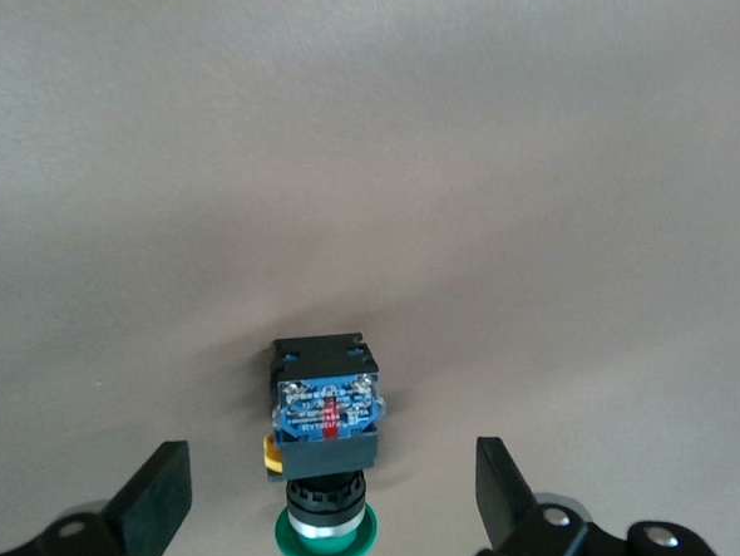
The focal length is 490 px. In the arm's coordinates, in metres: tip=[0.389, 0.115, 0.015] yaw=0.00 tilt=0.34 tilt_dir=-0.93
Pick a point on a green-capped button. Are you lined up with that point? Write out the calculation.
Green-capped button: at (325, 429)
Going straight down, the gripper lands at: (336, 450)
Gap right in the image ~ -0.003 m
Gap up in the image ~ 0.009 m
Image right, in the arm's axes = (cos(yaw), sin(yaw)) = (cos(0.00), sin(0.00)) = (1.000, 0.000)
Image up, in the arm's axes = (-sin(yaw), cos(yaw)) = (0.000, 1.000)
Move = gap right * image right + gap up * image up = -0.003 * (1.000, 0.000) + 0.009 * (0.000, 1.000) = (-0.003, 0.009) m
Goal = tip + move = (0.389, 0.115) + (-0.003, 0.009) = (0.386, 0.124) m
Distance to move = sqrt((-0.003)**2 + 0.009**2) = 0.009 m
Lined up (within 0.02 m)? 0.009 < 0.02, so yes
